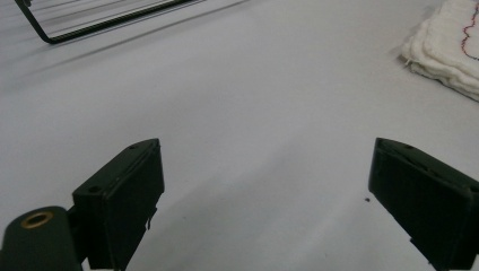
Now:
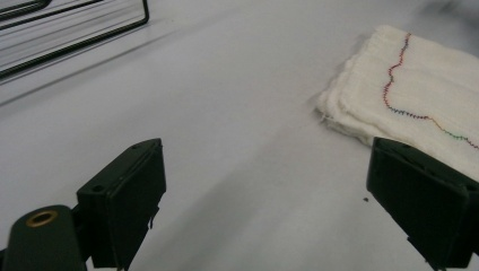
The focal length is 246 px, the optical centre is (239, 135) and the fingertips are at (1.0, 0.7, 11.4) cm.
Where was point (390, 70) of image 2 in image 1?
[464, 29]
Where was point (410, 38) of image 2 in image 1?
out of view
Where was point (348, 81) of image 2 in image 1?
[429, 35]
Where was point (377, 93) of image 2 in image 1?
[456, 45]
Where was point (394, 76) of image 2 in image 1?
[470, 33]
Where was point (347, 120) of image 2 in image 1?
[431, 62]
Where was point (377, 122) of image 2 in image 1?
[460, 65]
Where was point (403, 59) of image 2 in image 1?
[476, 21]
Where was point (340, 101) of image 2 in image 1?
[424, 48]
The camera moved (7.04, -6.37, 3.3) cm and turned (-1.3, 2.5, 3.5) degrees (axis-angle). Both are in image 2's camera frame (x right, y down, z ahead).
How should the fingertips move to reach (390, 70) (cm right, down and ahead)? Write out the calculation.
In image 1: (464, 29)
Lens distortion: small
Without the rotation = (464, 29) rotated by (1.3, -2.5, -3.5) degrees = (440, 13)
Disparity in y = 13 - 70 = -57 px
Pixels from centre = 13 - 135 = -122 px
Depth = (focal length * move down - pixels from centre * move ahead) / disparity = (246 * (-6.37) - (-122) * 3.3) / (-57) = (-1567.02 - (-402.6)) / (-57) = -1164.42 / (-57) = 20.4 cm
Right of the camera = (x - centre x) * depth / focal length = (390 - 239) * 20.4 / 246 = 12.5 cm
Down from the camera = (y - centre y) * depth / focal length = (70 - 135) * 20.4 / 246 = -5.4 cm
From the fingertips = (right, down, depth) - fingertips = (12.5, -5.4, 20.4) - (1.0, 0.7, 11.4) = (11.5, -6.1, 9.0) cm
Between the fingers? no
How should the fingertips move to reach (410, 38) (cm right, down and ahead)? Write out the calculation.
In image 1: out of view, so can't triangulate
Depth by eye ≈ 23.4 cm
Right of the camera ≈ 16.4 cm
Down from the camera ≈ -9.3 cm
From the fingertips = (right, down, depth) - fingertips = (16.4, -9.3, 23.4) - (1.0, 0.7, 11.4) = (15.4, -10.0, 12.0) cm
Between the fingers? no
